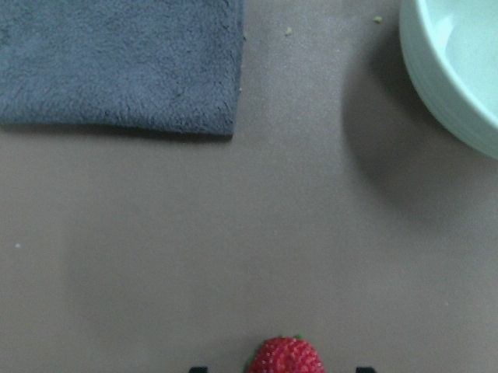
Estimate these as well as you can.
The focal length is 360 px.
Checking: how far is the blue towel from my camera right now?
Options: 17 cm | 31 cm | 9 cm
17 cm
